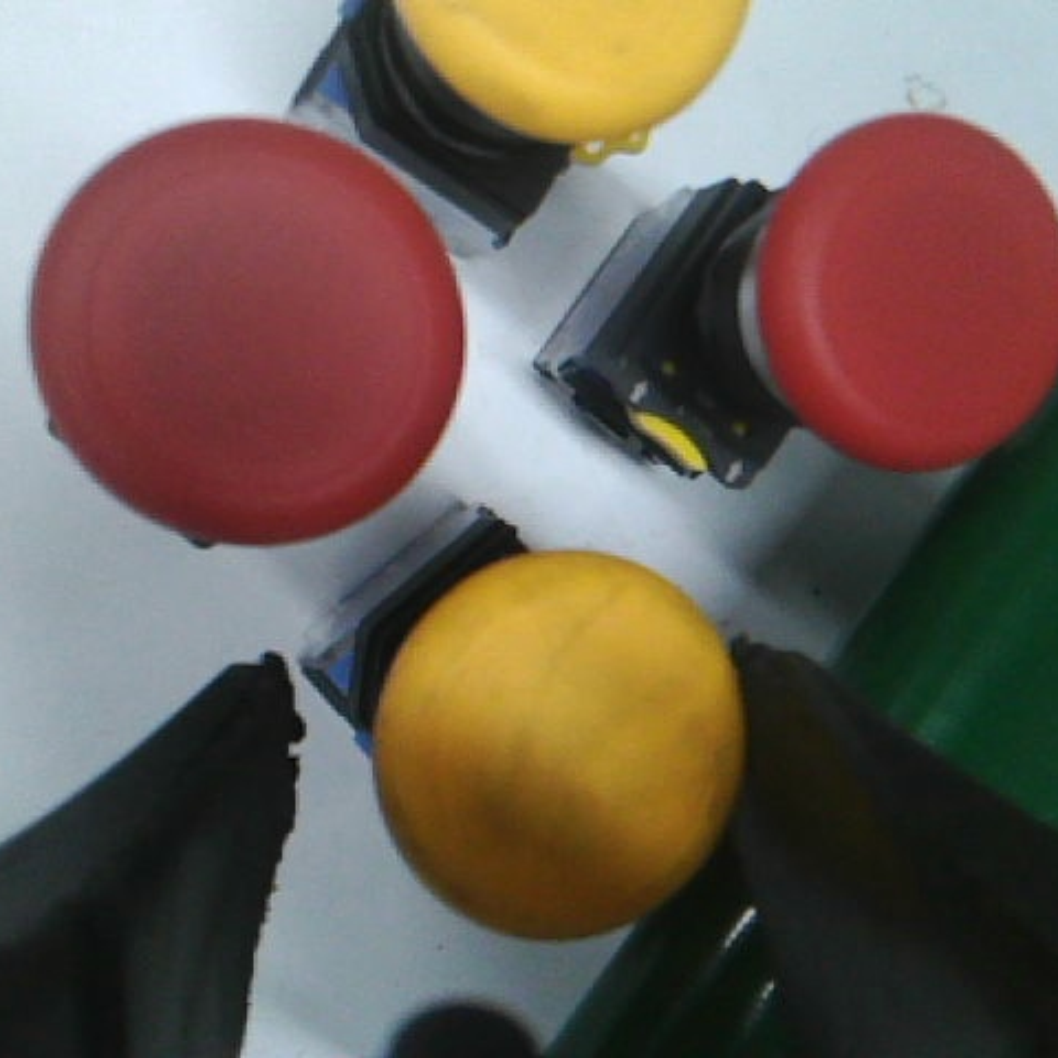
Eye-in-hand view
Using the yellow button at (560, 739) as the anchor, which vertical direction in the image is the large red button at (247, 333)? Answer up or down.

up

The gripper's maximum opening is 60 millimetres. Is the yellow button at (560, 739) too wide to go between the fingers? (Y/N)

N

When the large red button at (247, 333) is moved to the yellow button at (560, 739), does it go right or left in the photo?

right

